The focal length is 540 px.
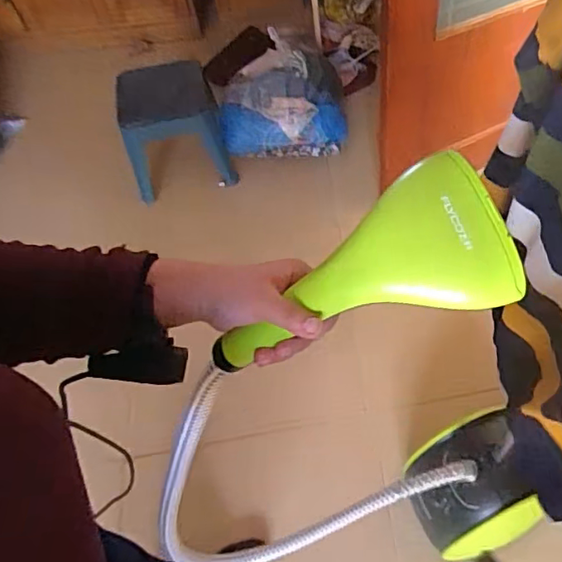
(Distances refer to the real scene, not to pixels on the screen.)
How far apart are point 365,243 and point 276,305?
82mm

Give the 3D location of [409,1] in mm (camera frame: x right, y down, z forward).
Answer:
(334, -728, 1288)

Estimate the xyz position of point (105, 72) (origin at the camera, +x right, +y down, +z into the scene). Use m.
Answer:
(-0.685, -0.852, 2.250)

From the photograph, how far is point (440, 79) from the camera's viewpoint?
149.4cm

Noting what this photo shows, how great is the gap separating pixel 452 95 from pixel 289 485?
3.835 ft

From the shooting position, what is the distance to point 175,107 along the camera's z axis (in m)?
1.69

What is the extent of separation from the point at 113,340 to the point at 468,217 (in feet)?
0.97

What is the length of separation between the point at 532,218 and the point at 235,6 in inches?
83.12

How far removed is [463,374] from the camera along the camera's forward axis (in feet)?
4.58

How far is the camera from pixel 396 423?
1.40 meters

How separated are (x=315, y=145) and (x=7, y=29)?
1229 millimetres

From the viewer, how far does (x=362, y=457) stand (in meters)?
1.35

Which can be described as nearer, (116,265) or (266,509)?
(116,265)

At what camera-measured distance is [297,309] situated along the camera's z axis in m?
0.41

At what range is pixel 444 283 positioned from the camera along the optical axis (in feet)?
1.23

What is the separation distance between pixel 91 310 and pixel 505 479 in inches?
36.01

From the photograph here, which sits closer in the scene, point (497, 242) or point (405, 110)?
point (497, 242)

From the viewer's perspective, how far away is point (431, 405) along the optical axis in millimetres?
1415

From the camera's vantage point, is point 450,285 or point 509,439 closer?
point 450,285

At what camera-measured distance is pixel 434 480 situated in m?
0.95

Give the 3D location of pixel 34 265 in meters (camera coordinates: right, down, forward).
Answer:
(-0.181, -0.015, 0.450)

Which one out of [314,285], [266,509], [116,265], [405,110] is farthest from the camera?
[405,110]

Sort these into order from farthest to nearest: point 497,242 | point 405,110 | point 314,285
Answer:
1. point 405,110
2. point 314,285
3. point 497,242
